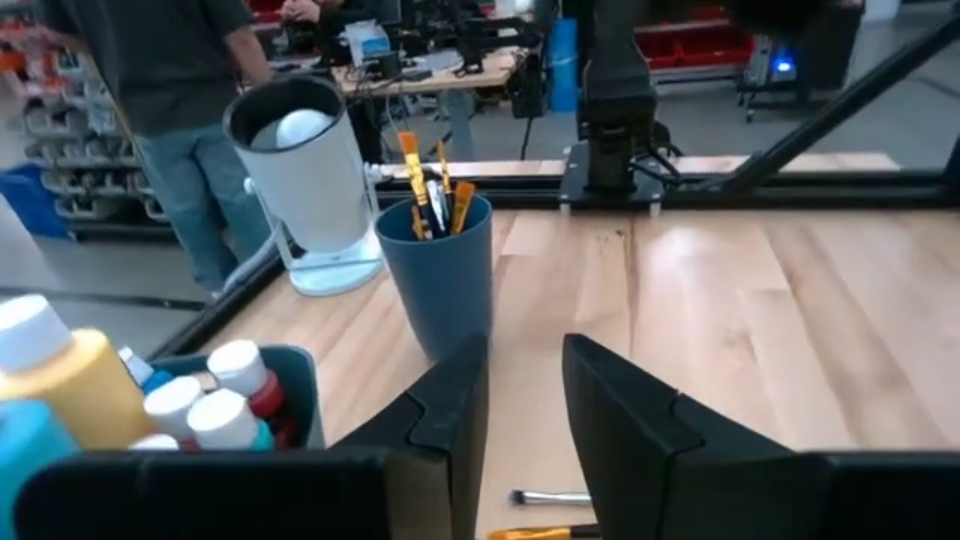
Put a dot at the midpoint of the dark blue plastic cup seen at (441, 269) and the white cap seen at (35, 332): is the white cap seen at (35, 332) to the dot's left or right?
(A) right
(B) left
B
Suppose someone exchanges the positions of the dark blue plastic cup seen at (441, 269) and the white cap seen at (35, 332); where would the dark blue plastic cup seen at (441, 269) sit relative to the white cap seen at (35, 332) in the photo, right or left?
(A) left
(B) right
A
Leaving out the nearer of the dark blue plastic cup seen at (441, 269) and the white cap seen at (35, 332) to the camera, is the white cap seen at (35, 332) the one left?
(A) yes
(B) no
B
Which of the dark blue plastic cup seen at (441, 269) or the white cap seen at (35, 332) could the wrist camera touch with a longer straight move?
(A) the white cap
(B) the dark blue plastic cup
B
